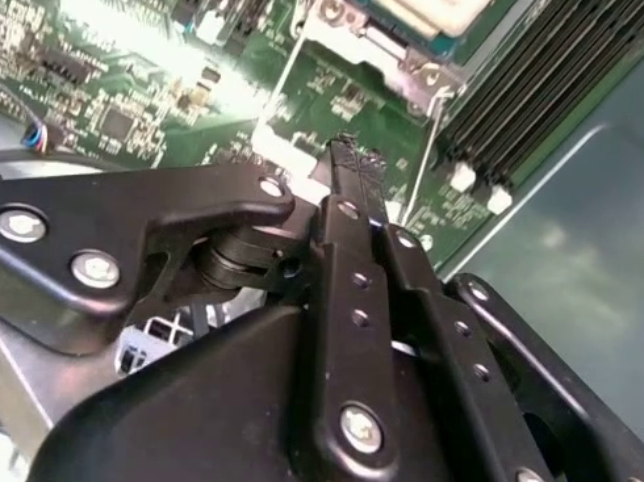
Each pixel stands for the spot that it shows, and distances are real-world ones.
A straight line from the point at <565, 22> to the point at <341, 347> would be seven inches long.
The distance from the camera to the point at <412, 315> comes out to four inches.
The image puts the point at <492, 272> at a depth of nine inches.
The point at <565, 22> appears at a camera distance of eight inches.
From the lens, the point at <341, 347> is about three inches away.
In the depth comparison of the point at <49, 11> and the point at <26, 427>, the closer one is the point at <26, 427>.
